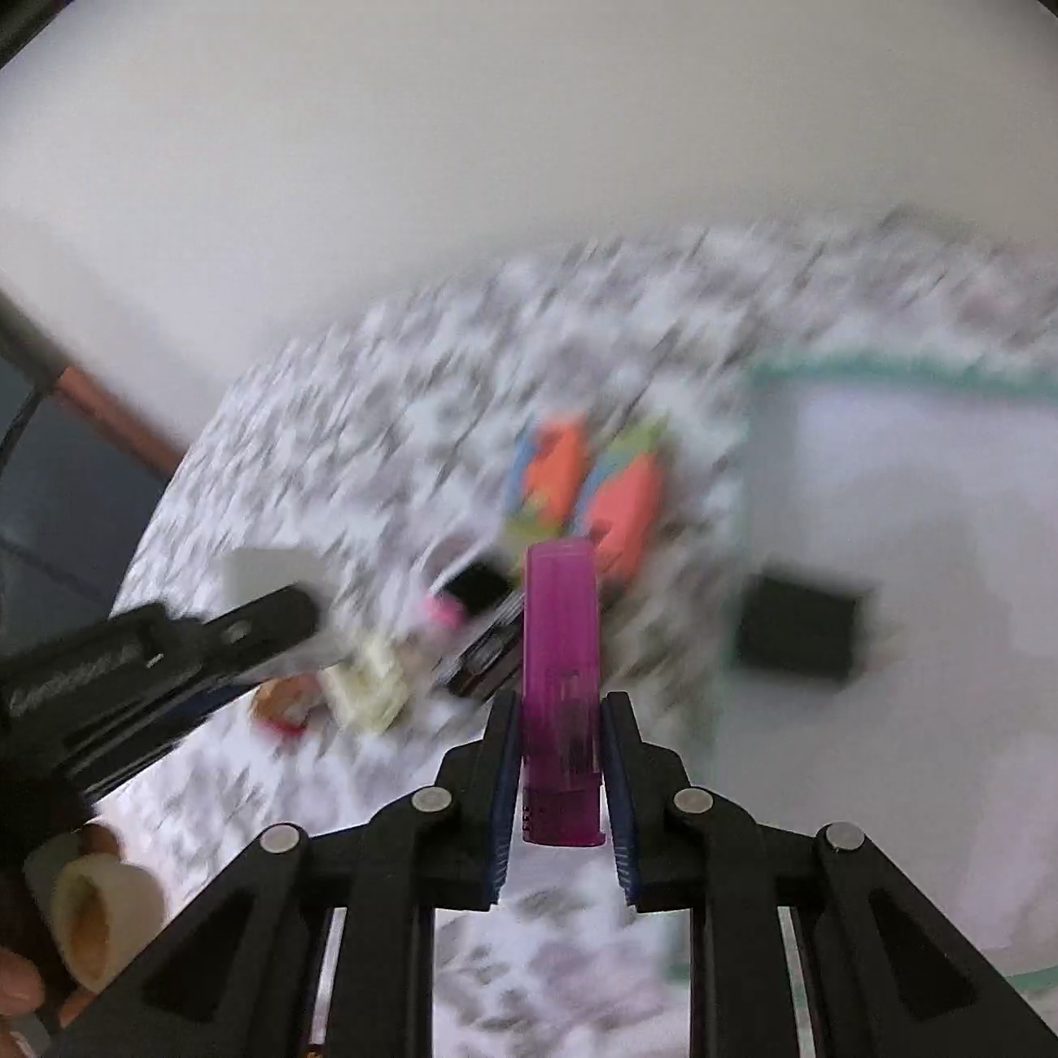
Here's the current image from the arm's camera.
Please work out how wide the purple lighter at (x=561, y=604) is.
2 cm.
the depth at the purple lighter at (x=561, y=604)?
12 cm.
